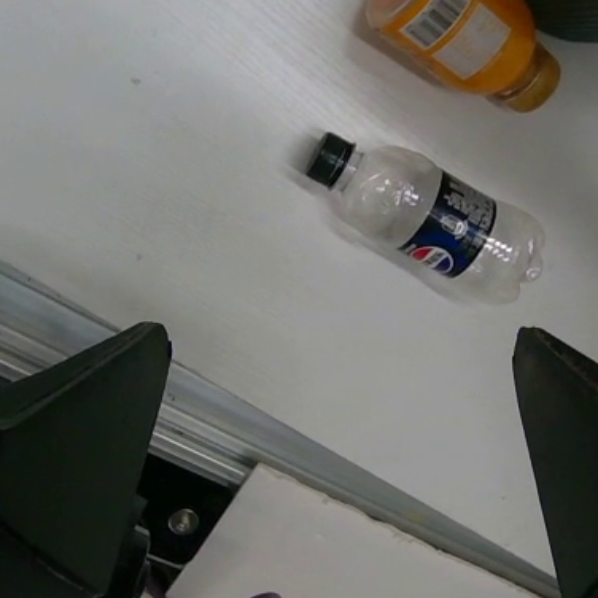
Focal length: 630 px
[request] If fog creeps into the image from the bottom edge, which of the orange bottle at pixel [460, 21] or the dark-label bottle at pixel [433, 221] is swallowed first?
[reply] the dark-label bottle
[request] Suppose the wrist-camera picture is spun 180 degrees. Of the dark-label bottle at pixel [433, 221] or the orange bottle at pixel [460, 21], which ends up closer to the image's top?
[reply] the dark-label bottle
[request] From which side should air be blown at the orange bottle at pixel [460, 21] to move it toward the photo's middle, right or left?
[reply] right
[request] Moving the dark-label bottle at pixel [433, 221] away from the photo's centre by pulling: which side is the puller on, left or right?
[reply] right
